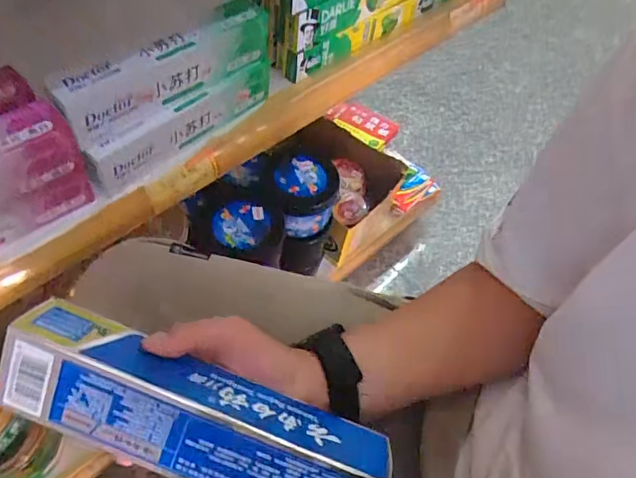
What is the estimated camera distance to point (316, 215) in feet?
2.694

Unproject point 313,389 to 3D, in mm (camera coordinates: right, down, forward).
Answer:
(-3, 100, 324)

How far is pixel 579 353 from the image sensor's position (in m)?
0.277

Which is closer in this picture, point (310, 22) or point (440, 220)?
point (310, 22)

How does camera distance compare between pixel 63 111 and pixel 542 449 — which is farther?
pixel 63 111

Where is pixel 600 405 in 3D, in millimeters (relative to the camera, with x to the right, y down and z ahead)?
(155, 91, 268)

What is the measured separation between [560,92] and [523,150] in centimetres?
33.7

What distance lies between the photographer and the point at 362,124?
4.047ft

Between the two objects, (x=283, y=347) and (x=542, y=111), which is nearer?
(x=283, y=347)

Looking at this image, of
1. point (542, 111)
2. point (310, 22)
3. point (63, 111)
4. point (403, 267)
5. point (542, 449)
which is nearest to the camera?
point (542, 449)

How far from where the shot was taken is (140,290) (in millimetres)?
428

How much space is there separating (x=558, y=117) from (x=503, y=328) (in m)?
1.516

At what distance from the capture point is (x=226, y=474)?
0.923 ft

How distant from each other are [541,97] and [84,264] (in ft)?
5.311

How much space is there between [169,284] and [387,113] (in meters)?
1.167

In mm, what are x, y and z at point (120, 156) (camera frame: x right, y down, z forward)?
(-193, -80, 480)

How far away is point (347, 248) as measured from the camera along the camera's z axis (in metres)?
1.026

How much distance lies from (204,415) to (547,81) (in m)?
1.848

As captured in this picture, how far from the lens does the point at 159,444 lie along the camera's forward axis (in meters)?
0.280

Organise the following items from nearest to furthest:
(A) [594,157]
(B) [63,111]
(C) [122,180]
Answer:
(A) [594,157] < (B) [63,111] < (C) [122,180]

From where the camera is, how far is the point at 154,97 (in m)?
0.478

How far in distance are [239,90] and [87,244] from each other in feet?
0.769

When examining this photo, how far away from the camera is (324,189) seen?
80.8 centimetres
